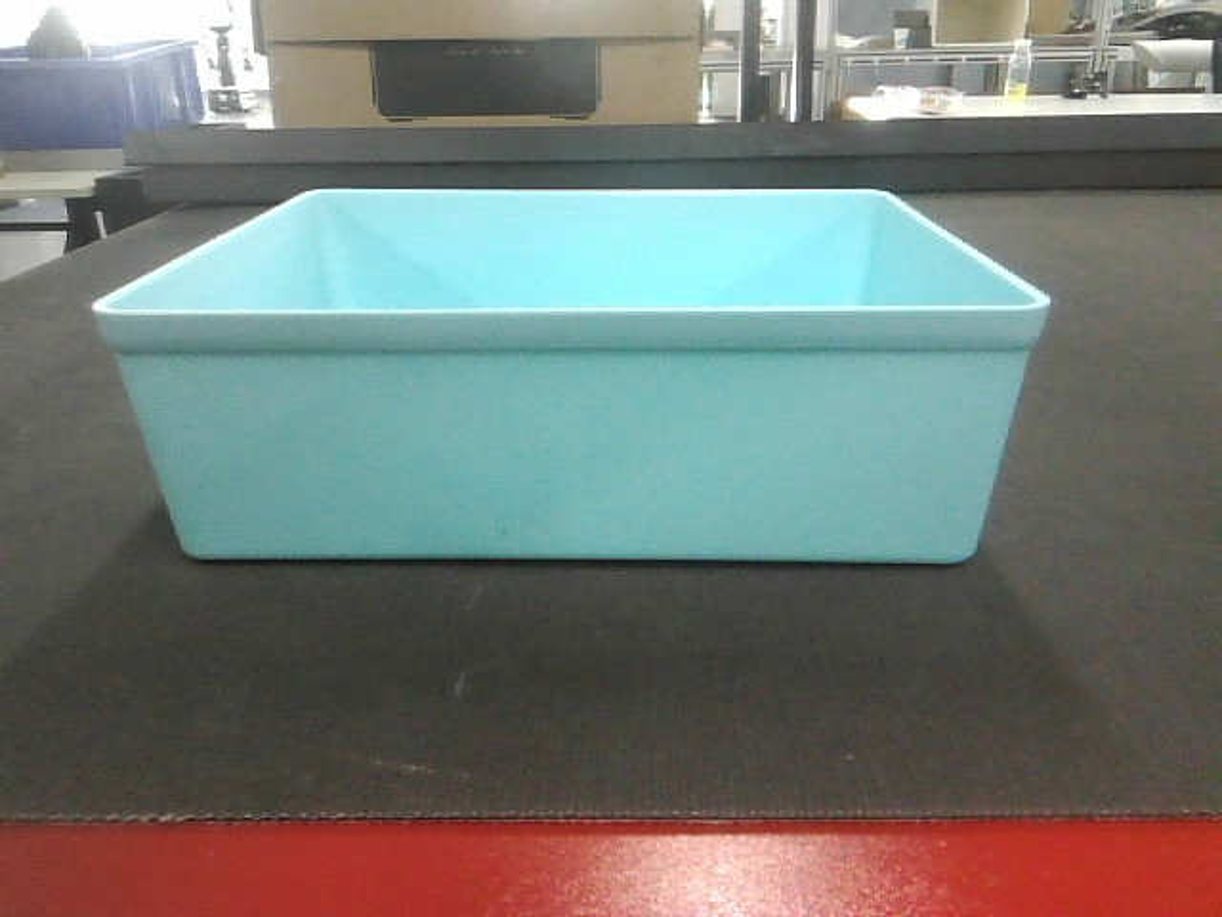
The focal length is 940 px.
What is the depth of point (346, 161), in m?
1.07
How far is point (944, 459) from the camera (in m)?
0.33
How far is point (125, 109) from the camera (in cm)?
170.8
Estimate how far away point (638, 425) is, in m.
0.33
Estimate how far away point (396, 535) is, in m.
0.35
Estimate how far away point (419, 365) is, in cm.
31.8
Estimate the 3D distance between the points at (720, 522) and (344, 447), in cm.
13.7
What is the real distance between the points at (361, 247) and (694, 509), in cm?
29.4
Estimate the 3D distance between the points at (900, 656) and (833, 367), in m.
0.10
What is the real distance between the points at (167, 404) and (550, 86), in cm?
83.3
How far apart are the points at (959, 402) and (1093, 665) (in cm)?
9.3
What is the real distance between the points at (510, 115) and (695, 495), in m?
0.83
